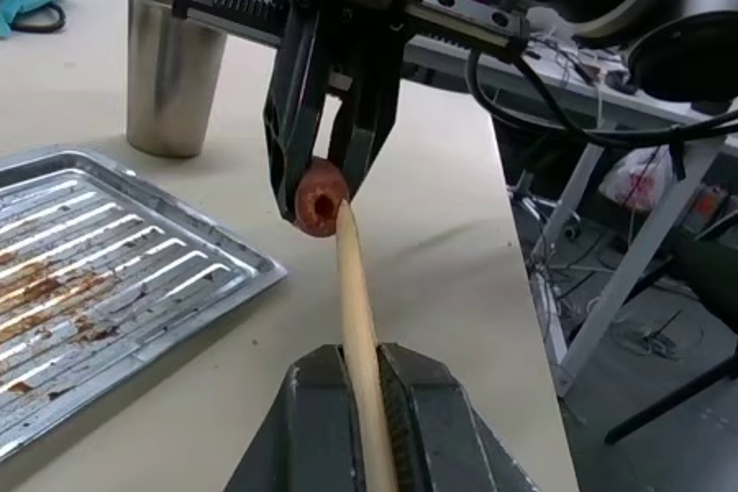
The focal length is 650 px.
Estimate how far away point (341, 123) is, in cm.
21.0
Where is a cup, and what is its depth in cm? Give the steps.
Position in the image: (174, 68)
Opposite edges: (126, 71), (218, 70)
Apparent span = sqrt((218 - 126)^2 + (71 - 70)^2) = 92 px
Physical span: about 5.4 cm
Depth = focal length * physical span / apparent span = 650 * 5.4 / 92 = 38.2 cm
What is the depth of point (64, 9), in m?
0.662
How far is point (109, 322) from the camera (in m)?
0.244
